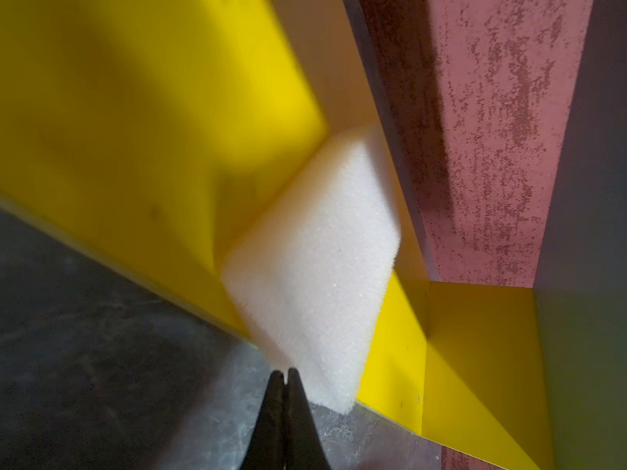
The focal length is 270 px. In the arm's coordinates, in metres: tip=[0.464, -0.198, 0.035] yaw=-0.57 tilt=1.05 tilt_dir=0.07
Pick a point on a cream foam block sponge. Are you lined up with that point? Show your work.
Cream foam block sponge: at (330, 209)
Going straight down, the gripper lands at: (237, 370)
Offset right in the image ~ 0.021 m
Offset up in the image ~ 0.061 m
Image right, in the arm's axes = (cos(yaw), sin(yaw)) = (cos(-0.57), sin(-0.57)) = (0.842, -0.540)
Image up, in the arm's axes = (-sin(yaw), cos(yaw)) = (0.540, 0.842)
Move = offset right * image right + offset up * image up = 0.021 * (0.842, -0.540) + 0.061 * (0.540, 0.842) = (0.051, 0.040) m
Goal = tip + move = (0.464, -0.198) + (0.051, 0.040) = (0.515, -0.158) m
Length of the move = sqrt(0.051**2 + 0.040**2) = 0.065 m
Lined up (within 0.02 m)? 0.065 >= 0.02, so no
